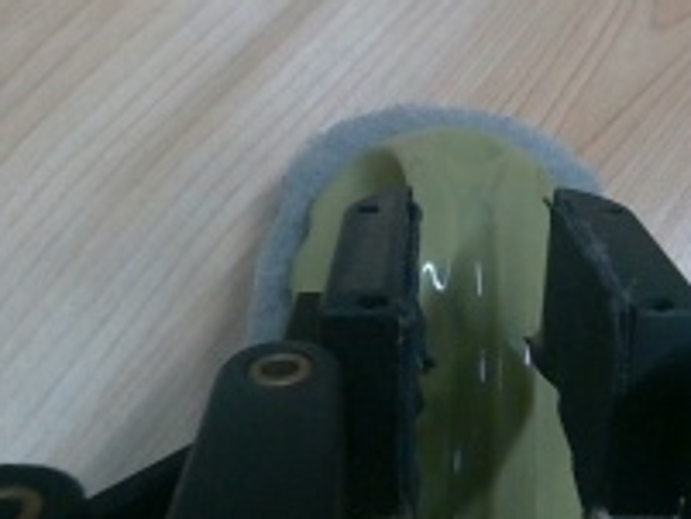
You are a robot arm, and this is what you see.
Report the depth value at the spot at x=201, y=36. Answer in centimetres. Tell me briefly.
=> It's 20.4 centimeters away.
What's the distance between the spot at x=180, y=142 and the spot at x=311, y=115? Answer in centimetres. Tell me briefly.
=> I'd say 3.4 centimeters.
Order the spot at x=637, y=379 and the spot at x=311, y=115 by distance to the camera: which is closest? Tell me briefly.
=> The spot at x=637, y=379, by the look of it.
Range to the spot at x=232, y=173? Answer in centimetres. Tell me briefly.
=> About 19.0 centimeters from the camera.
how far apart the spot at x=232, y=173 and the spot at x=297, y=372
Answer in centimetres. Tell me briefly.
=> approx 12.3 centimeters
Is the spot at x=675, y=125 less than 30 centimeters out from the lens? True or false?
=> True
